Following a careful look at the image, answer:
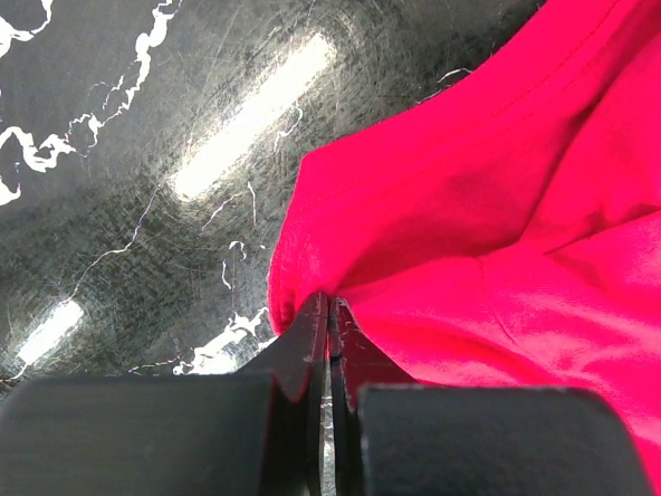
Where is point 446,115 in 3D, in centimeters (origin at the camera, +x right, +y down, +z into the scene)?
(3.5, -4.0, 13.0)

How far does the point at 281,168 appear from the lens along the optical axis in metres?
0.163

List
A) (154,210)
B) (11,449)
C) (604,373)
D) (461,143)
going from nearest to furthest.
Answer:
(11,449), (461,143), (604,373), (154,210)

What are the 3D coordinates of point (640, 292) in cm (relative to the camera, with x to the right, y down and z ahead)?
(9.7, 1.4, 13.4)

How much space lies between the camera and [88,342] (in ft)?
0.688

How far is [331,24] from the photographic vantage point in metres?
0.142

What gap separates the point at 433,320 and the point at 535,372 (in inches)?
1.70

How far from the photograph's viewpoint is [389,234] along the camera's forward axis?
5.55 inches

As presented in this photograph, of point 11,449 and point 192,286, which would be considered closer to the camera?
point 11,449

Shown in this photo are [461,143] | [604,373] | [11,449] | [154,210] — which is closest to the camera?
[11,449]

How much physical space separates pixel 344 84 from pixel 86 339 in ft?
0.555

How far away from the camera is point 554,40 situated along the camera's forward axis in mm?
118

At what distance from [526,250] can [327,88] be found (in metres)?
0.085

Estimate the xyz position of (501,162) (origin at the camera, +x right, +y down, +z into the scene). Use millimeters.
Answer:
(52, -26, 131)

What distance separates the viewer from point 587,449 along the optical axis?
0.098ft

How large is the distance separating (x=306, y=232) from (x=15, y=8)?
0.133 meters

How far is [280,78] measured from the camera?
0.151 meters

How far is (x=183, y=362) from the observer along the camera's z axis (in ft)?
0.672

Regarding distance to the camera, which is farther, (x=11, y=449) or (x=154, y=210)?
(x=154, y=210)

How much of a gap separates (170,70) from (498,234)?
127mm

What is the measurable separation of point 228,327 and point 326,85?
0.362 ft

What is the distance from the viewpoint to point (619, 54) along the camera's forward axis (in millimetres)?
116

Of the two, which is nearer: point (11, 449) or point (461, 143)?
point (11, 449)
